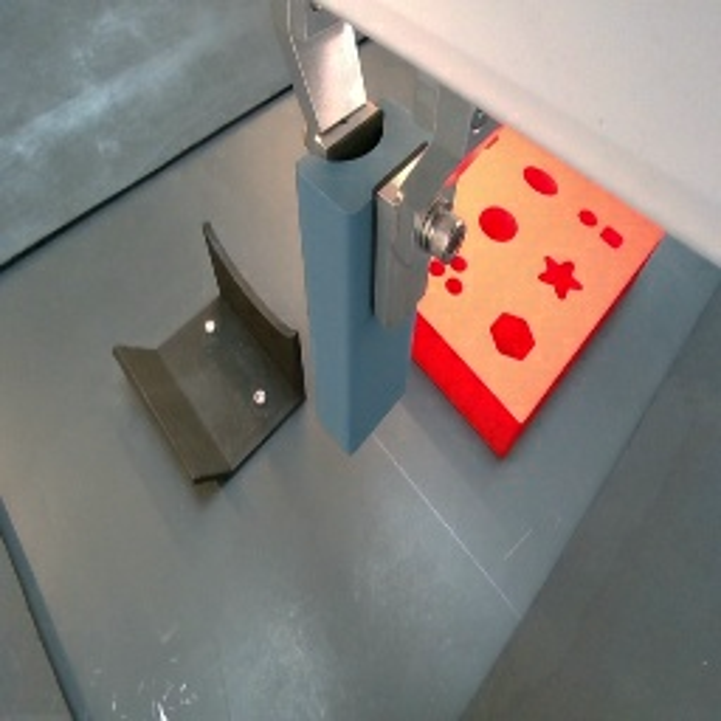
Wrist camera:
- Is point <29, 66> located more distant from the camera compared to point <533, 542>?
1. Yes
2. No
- 1
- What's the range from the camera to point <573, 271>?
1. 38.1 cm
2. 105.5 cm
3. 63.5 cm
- 1
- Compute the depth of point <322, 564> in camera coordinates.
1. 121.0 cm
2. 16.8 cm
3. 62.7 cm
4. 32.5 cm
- 4
